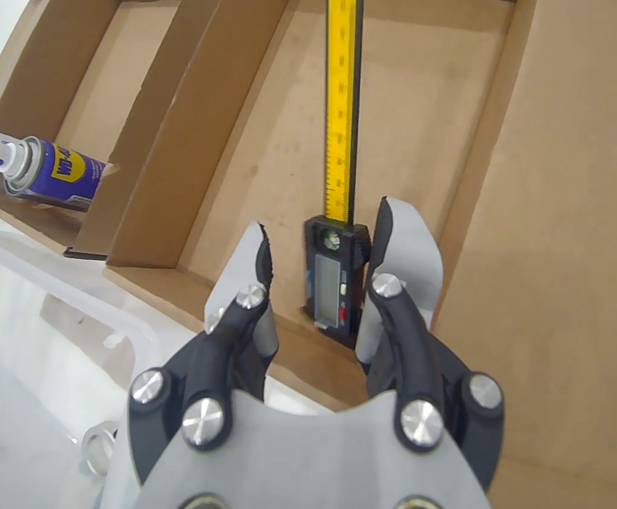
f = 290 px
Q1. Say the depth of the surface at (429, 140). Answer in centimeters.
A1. 20.7

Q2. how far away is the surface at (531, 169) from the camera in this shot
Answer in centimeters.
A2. 13.3

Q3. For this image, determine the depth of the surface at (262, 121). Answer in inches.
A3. 9.9

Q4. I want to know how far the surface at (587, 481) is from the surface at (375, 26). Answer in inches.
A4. 13.3

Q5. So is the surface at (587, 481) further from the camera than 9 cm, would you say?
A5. Yep.

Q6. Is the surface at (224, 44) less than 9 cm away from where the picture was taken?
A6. Nope.

